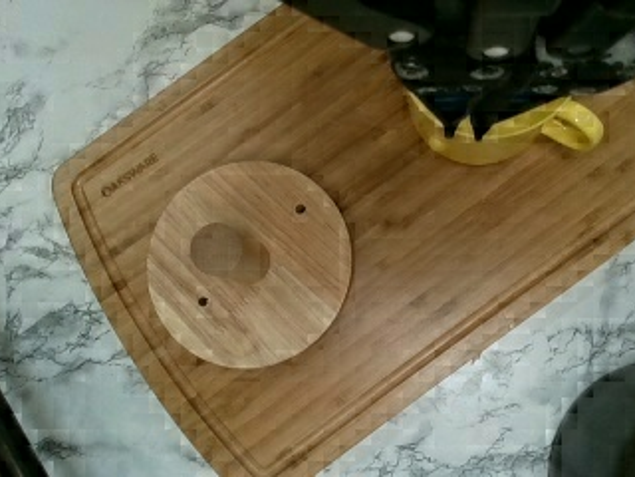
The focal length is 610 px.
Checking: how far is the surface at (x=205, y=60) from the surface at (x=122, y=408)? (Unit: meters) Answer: Approximately 0.268 m.
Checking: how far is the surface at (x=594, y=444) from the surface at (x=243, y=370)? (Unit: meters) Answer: Approximately 0.229 m.
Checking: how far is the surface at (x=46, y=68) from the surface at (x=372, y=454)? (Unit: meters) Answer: Approximately 0.395 m.
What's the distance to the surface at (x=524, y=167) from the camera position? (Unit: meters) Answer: Around 0.424 m.
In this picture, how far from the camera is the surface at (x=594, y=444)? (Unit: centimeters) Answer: It's roughly 33.4 cm from the lens.
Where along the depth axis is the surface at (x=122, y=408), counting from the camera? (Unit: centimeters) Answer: About 46.0 cm.
